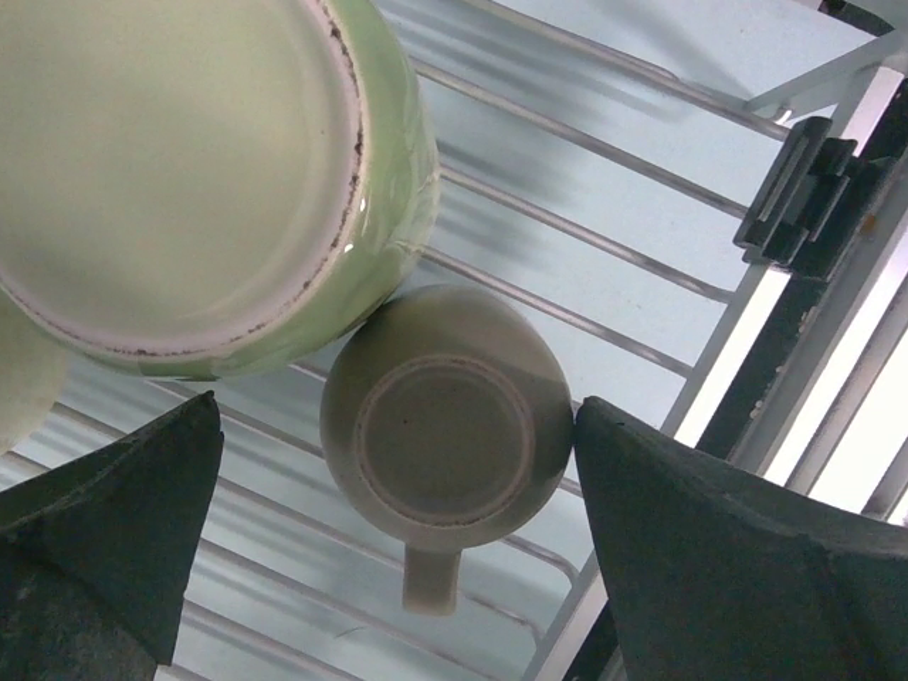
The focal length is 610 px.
Operator: If you slide a sheet of paper up over the printed photo from its bottom edge, which of the pale green mug at (179, 170) or the upturned beige mug at (446, 426) gets hidden first?
A. the upturned beige mug
B. the pale green mug
Robot: A. the upturned beige mug
Operator: After mirroring the image left-to-right, would the pale green mug at (179, 170) sit to the right or left of the upturned beige mug at (446, 426)?
A. right
B. left
Robot: A. right
Operator: Scanning the photo from the right edge inward, does the pale green mug at (179, 170) show up earlier than the upturned beige mug at (446, 426)?
A. no
B. yes
Robot: A. no
